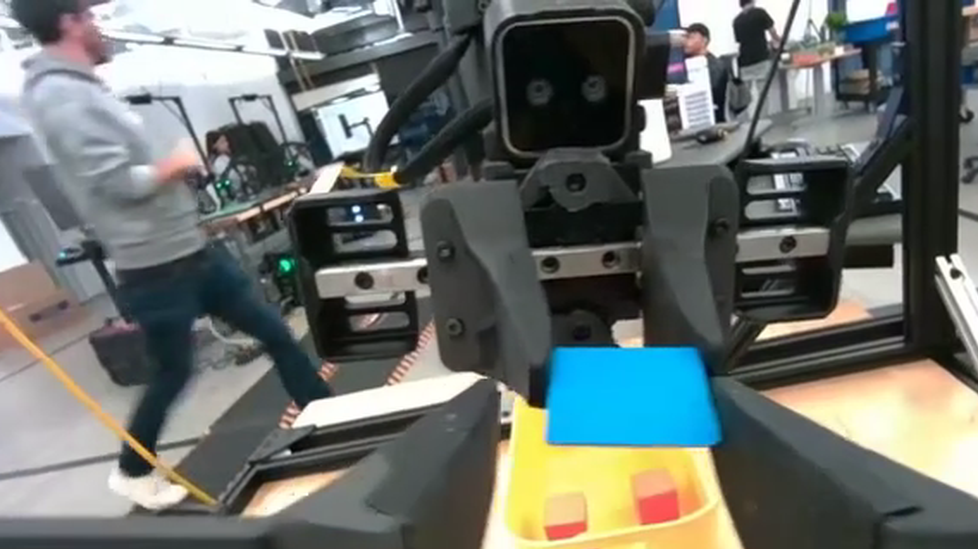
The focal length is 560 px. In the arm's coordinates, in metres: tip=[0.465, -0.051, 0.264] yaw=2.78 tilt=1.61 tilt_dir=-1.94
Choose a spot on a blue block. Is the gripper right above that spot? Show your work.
Blue block: at (629, 398)
Where the gripper would land: (598, 412)
Offset right in the image ≈ 0.006 m
Offset up in the image ≈ -0.007 m (as if seen from straight overhead; perspective puts the point's pixel above the landing spot)
Image right, in the arm's axes = (cos(yaw), sin(yaw)) = (cos(2.78), sin(2.78)) = (-0.935, 0.354)
Image up, in the arm's axes = (-sin(yaw), cos(yaw)) = (-0.354, -0.935)
Move = offset right · image right + offset up · image up = 0.006 · (-0.935, 0.354) + (-0.007) · (-0.354, -0.935) = (-0.003, 0.009) m
Target = tip + move = (0.465, -0.051) + (-0.003, 0.009) = (0.462, -0.042) m
Length of the move = √((-0.003)² + 0.009²) = 0.009 m
Lined up (within 0.02 m)? 0.009 < 0.02, so yes
